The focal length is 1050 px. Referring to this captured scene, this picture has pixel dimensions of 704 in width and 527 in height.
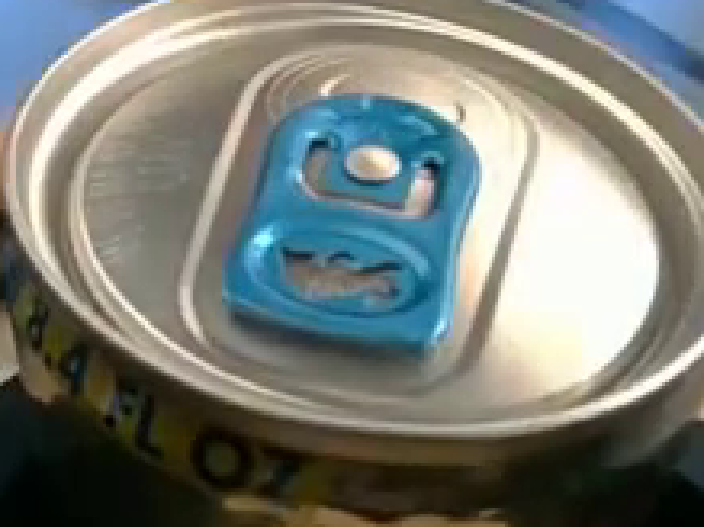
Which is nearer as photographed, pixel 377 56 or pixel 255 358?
pixel 255 358

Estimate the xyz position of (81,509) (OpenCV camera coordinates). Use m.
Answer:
(-0.020, 0.018, 0.077)

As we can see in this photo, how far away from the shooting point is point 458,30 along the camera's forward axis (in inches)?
3.64

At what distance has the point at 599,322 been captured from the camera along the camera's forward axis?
74 millimetres

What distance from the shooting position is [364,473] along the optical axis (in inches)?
2.58

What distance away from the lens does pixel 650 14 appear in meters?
2.363

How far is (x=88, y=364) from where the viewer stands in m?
0.068

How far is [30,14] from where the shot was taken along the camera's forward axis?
2444 millimetres

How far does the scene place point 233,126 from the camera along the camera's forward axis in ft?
0.270

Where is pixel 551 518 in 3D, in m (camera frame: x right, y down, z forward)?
(0.013, 0.017, 0.072)

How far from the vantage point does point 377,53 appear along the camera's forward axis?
0.297 ft

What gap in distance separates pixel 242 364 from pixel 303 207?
0.046ft

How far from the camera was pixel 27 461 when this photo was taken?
3.11 inches

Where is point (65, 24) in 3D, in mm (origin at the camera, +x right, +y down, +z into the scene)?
(-681, -570, 2401)

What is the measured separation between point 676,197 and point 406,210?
0.021 metres

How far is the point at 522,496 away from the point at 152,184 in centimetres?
3.4

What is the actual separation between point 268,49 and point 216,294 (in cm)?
2.8

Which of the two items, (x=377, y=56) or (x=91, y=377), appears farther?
(x=377, y=56)

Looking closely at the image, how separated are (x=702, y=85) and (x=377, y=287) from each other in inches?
88.06
